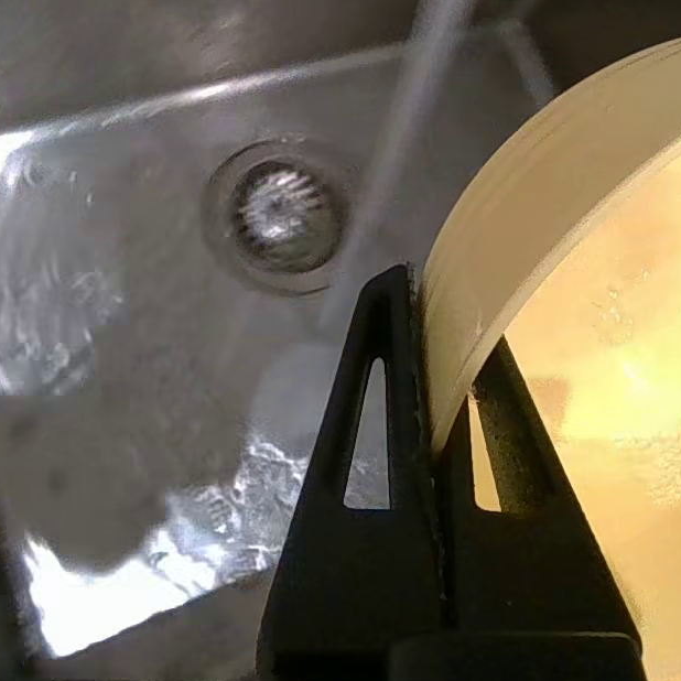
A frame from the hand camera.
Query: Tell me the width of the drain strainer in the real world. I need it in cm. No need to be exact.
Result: 10 centimetres
